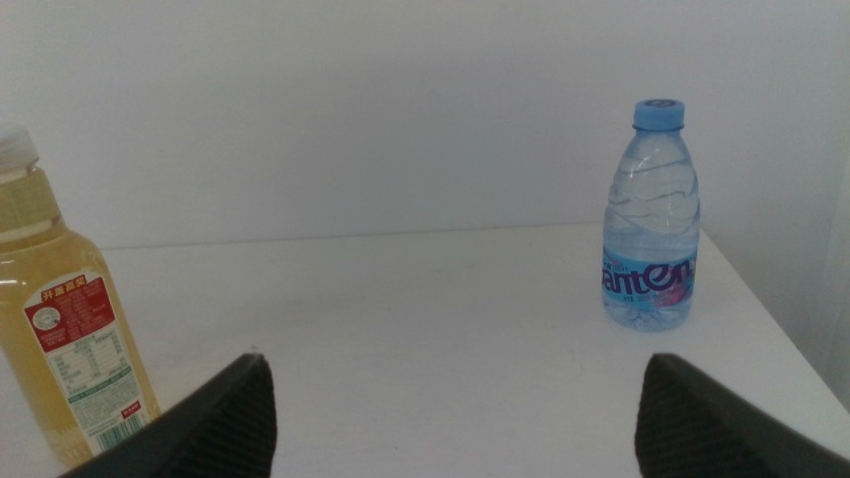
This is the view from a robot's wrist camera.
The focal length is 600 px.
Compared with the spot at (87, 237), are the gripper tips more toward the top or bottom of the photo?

bottom

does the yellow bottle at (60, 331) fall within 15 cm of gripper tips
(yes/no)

no

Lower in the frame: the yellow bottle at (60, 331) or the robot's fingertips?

the robot's fingertips

